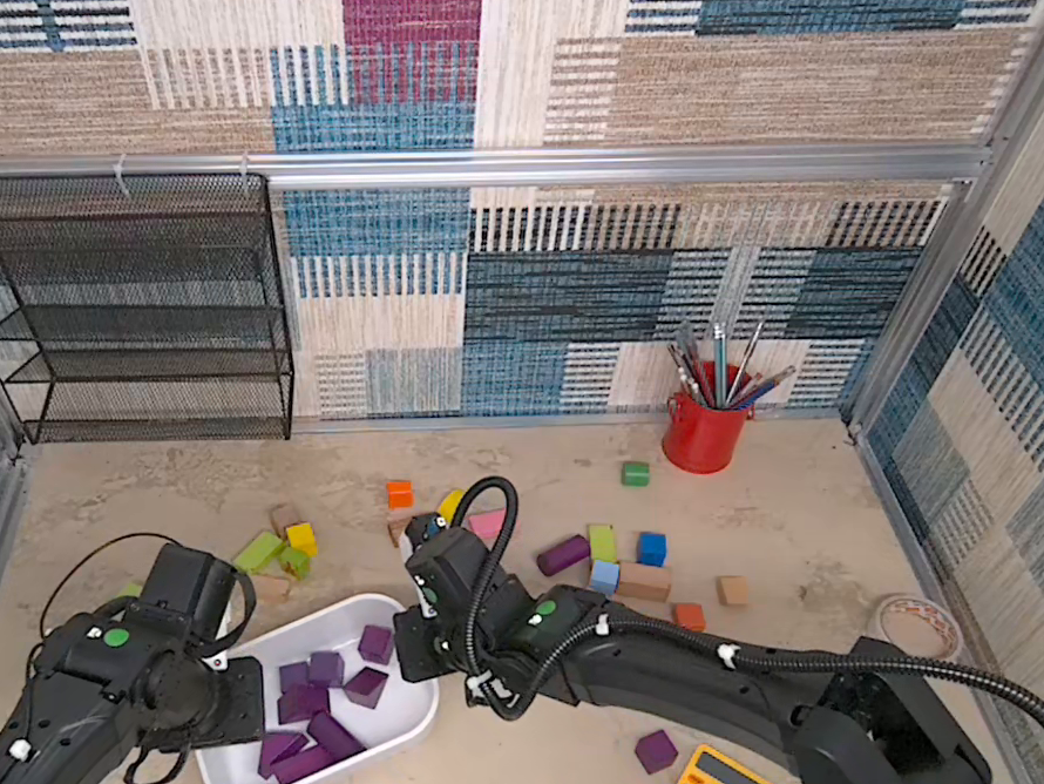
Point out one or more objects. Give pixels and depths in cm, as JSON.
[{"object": "red pen cup", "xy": [702, 440], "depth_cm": 116.8}, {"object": "purple cube by calculator", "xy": [656, 756], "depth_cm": 90.7}]
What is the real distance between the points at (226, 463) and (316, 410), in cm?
14.9
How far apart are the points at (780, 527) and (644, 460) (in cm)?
18.9
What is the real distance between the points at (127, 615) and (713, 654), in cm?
39.9
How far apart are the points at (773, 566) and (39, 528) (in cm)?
91.6
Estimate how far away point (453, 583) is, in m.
0.70
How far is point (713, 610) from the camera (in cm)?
104.1
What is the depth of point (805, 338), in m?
1.18
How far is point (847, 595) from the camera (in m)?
1.05
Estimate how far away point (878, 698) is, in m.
0.53
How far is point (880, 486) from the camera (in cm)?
121.6
